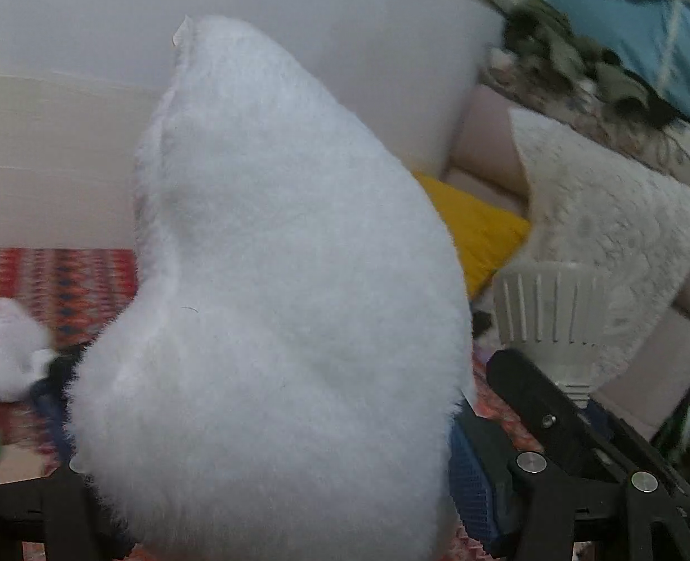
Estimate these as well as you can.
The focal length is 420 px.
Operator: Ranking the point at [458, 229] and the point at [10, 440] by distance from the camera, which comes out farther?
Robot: point at [458, 229]
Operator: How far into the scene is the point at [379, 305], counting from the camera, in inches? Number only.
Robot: 3.2
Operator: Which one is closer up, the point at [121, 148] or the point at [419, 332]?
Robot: point at [419, 332]
